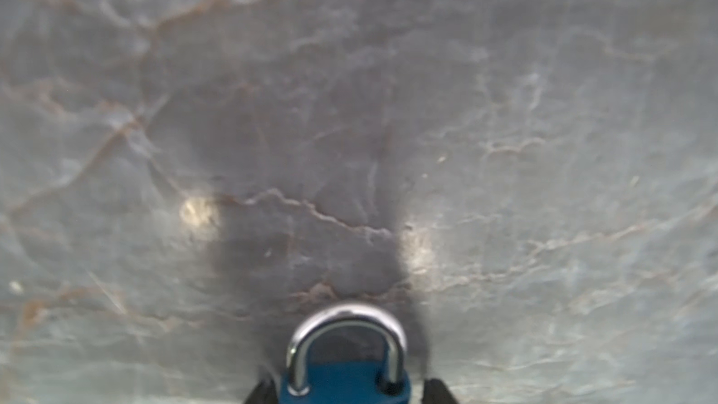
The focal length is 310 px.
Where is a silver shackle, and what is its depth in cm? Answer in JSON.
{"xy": [348, 314], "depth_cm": 8.4}
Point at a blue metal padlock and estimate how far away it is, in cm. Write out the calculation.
Position in the image: (342, 401)
Edge pixels: (279, 398), (410, 385)
Size in the image = √((410 - 279)² + (398 - 385)²) = 132 px
True size ≈ 3.8 cm
Distance from the camera = focal length · true size / size in the image = 310 · 3.8 / 132 = 8.9 cm
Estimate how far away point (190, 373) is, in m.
0.088
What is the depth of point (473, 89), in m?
0.062
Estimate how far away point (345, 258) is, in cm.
7.7
